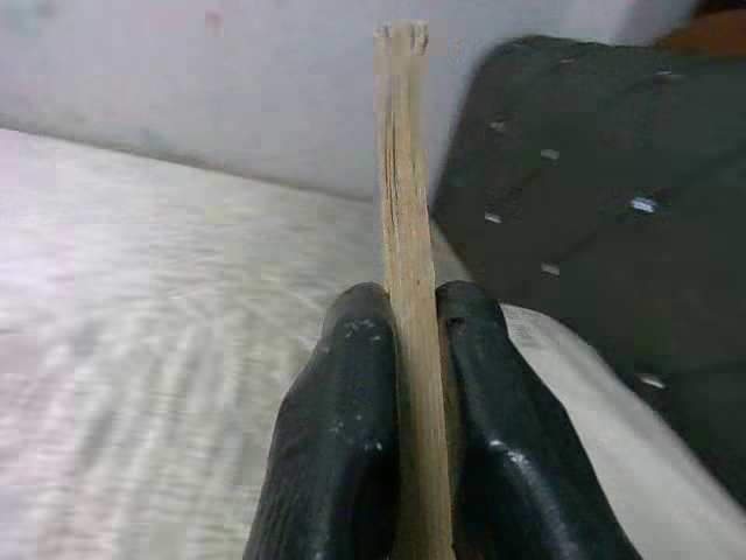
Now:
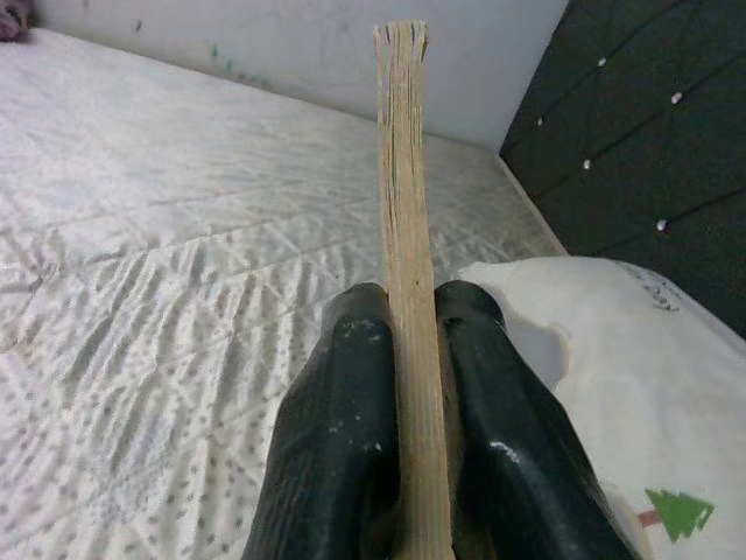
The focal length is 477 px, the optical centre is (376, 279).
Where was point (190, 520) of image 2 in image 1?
out of view
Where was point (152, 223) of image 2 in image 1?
[53, 297]
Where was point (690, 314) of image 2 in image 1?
[554, 351]
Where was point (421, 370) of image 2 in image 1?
moved
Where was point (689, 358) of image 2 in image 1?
hidden
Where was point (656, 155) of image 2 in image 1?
[543, 206]
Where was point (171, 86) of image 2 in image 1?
[101, 169]
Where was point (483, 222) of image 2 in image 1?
hidden
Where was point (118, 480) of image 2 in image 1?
out of view
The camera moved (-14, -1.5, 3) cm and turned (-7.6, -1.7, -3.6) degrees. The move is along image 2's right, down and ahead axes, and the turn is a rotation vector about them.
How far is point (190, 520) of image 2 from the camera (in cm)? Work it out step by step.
Match in image 1: out of view, so can't triangulate
Depth ≈ 39.6 cm
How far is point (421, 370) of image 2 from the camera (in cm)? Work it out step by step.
Match in image 1: it moved, so can't triangulate
Depth ≈ 7.5 cm
